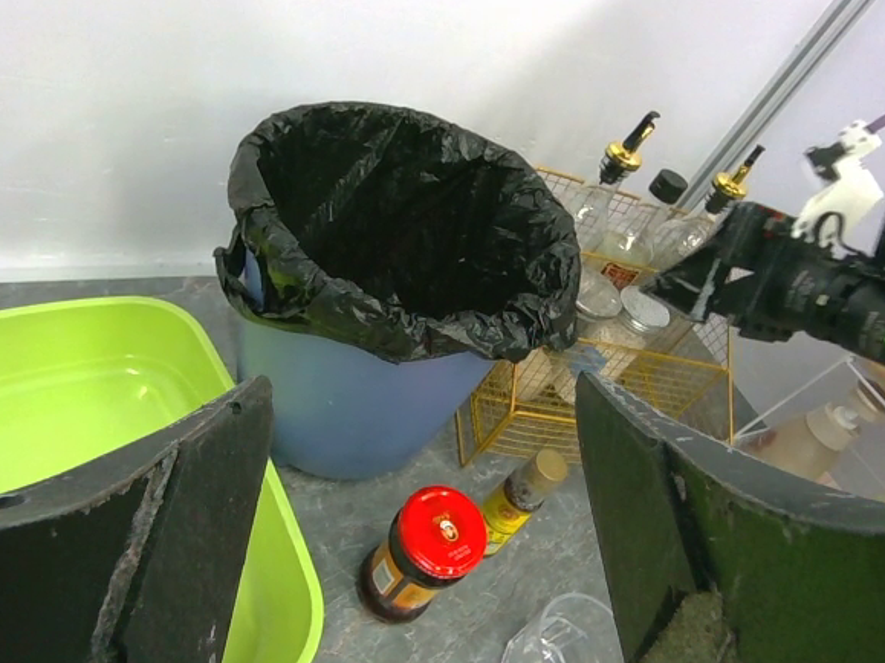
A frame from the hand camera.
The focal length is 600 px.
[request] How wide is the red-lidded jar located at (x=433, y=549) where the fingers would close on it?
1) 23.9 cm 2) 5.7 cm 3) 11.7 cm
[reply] 2
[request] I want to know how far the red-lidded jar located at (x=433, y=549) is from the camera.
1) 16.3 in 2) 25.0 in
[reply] 1
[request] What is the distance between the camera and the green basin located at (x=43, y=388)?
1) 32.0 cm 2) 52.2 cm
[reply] 2
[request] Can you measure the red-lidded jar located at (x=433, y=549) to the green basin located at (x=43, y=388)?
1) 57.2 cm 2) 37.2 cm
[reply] 2
